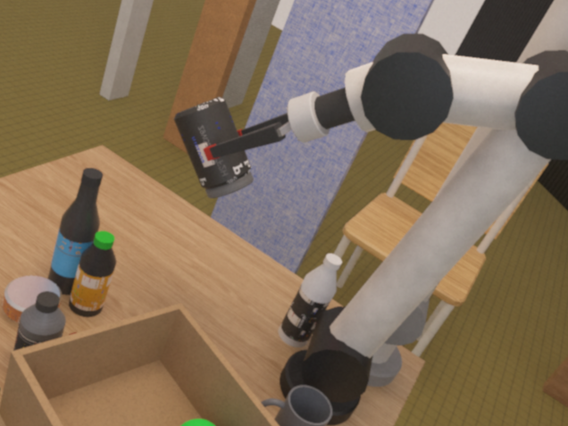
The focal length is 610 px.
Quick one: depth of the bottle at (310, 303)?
around 108.5 cm
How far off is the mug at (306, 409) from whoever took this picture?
around 95.1 cm
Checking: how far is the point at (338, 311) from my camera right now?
around 103.2 cm
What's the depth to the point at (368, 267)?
around 269.0 cm
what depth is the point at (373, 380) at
around 111.6 cm
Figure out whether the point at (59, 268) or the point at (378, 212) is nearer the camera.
the point at (59, 268)
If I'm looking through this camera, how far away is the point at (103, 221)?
around 123.2 cm
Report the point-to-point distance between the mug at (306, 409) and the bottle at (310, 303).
around 19.9 cm
